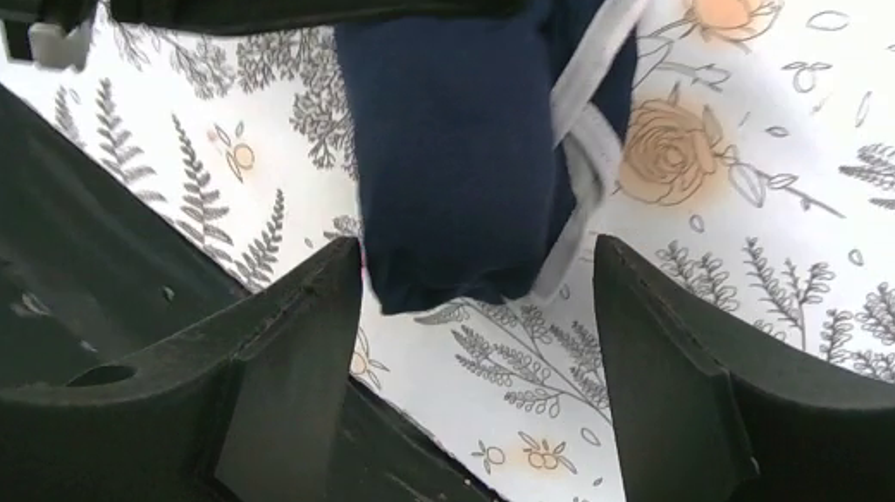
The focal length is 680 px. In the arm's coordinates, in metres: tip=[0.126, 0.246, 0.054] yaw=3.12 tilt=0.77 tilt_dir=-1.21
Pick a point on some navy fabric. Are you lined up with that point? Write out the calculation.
Navy fabric: pixel (465, 181)
Spot straight below the gripper: (476, 254)
Offset right in the image: about 0.000 m
Offset up in the image: about 0.017 m
Image right, in the arm's axes = (cos(yaw), sin(yaw)) = (cos(3.12), sin(3.12)) = (-1.000, 0.022)
Image up, in the arm's axes = (-sin(yaw), cos(yaw)) = (-0.022, -1.000)
Move = offset right * image right + offset up * image up = 0.000 * (-1.000, 0.022) + 0.017 * (-0.022, -1.000) = (0.000, -0.017) m
Target = tip + move = (0.126, 0.246) + (0.000, -0.017) = (0.126, 0.229) m
Distance to move = sqrt(0.000^2 + (-0.017)^2) = 0.017 m
Lined up (within 0.02 m)? 0.017 < 0.02, so yes
